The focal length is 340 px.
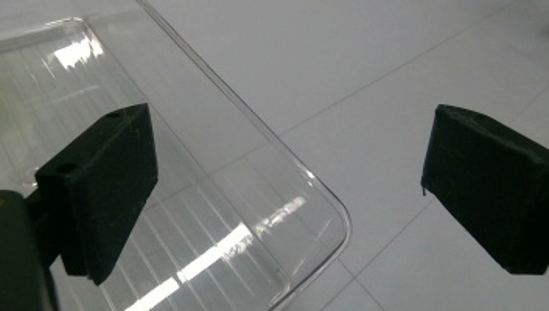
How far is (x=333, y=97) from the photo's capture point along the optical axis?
0.795 ft

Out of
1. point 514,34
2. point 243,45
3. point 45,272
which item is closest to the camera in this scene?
point 45,272

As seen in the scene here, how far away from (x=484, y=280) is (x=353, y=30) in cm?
22.2

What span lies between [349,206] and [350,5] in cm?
23.0

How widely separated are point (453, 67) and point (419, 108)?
7.8cm

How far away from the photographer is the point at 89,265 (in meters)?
0.07

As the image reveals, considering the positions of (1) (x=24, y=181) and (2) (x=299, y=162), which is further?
(2) (x=299, y=162)

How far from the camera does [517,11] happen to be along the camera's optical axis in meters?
0.40

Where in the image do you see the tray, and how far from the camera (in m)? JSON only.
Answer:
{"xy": [212, 223], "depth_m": 0.166}

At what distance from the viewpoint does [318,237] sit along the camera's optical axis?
174 mm

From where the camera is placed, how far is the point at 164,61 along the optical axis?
0.23 m

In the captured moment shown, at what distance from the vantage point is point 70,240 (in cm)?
6.8

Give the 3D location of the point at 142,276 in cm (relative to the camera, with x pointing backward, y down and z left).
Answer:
(-14.5, 5.2, 5.7)

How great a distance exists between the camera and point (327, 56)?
0.27 m

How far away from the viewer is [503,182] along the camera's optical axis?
0.242 feet

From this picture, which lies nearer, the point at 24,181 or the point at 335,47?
the point at 24,181

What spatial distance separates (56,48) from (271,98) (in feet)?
0.48

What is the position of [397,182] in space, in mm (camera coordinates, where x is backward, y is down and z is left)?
(-206, 17, -75)
